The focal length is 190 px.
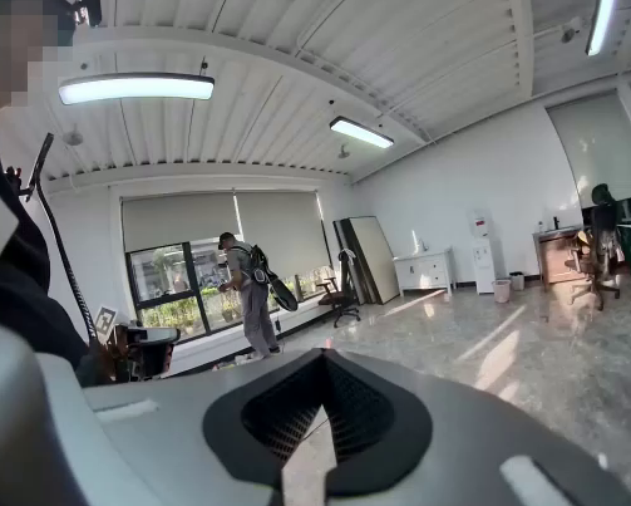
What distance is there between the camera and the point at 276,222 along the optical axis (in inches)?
141.19

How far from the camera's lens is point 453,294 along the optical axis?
283.7 centimetres

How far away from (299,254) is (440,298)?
9.162 feet

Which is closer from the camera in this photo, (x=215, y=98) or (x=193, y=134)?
(x=215, y=98)

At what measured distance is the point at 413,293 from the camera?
11.868 ft

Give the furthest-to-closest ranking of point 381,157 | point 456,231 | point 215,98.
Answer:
point 381,157 > point 456,231 > point 215,98

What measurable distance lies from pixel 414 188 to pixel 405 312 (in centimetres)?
248.4

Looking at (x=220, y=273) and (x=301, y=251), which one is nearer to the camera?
(x=220, y=273)

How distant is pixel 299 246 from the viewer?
3.794m

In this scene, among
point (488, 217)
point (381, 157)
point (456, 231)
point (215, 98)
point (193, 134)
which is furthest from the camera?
point (381, 157)

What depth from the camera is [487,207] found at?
97.31 inches

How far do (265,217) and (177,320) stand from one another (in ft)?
7.488

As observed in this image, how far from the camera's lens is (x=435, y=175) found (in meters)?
3.110

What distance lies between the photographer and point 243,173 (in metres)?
3.048

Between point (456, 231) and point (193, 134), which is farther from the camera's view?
point (456, 231)

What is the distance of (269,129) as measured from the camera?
2.344 m

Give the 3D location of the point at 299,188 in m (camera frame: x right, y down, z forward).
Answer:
(-0.356, -1.362, 3.927)

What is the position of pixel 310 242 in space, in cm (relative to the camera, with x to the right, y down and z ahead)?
(-10.8, -21.2, 396.7)

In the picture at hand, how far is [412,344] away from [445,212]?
2.614 meters

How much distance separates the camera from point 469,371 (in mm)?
1107

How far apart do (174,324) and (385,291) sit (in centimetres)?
378.6

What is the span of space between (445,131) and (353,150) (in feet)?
5.796

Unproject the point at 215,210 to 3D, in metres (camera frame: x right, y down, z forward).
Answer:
(-1.695, -0.719, 2.990)
